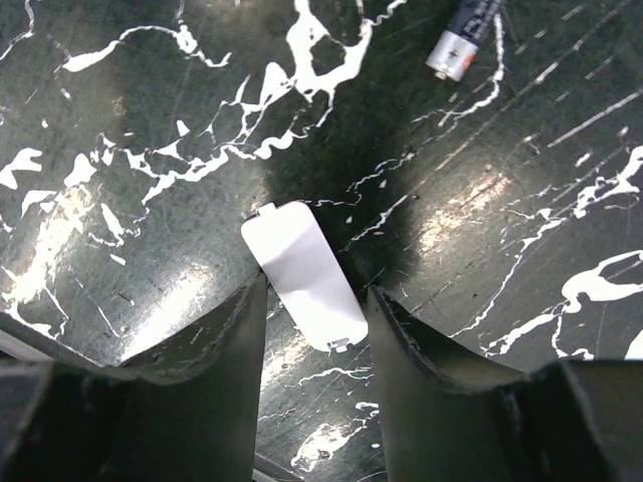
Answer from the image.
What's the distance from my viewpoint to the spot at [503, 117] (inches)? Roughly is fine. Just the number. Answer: 5
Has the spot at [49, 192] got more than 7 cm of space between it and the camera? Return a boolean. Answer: True
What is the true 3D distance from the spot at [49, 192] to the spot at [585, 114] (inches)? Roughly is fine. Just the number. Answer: 7
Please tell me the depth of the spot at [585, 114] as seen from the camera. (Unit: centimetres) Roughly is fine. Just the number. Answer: 11
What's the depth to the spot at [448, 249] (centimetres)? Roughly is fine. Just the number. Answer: 14
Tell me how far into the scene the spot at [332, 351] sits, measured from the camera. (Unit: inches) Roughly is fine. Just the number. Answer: 7
